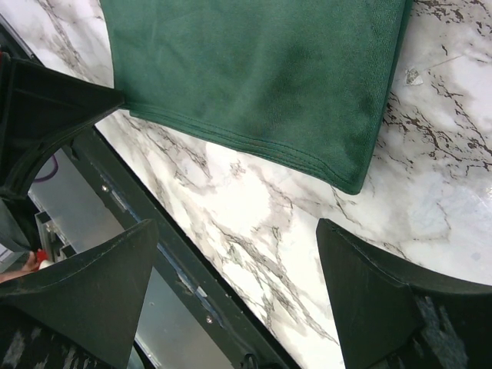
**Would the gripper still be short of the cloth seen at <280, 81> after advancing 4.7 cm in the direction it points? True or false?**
True

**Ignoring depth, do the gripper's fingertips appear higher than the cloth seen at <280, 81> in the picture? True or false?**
False

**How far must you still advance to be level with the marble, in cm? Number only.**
7.0

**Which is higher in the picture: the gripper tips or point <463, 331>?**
The gripper tips

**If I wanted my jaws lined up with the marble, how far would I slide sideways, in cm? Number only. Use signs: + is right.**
0.8

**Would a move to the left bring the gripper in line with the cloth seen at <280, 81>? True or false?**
False

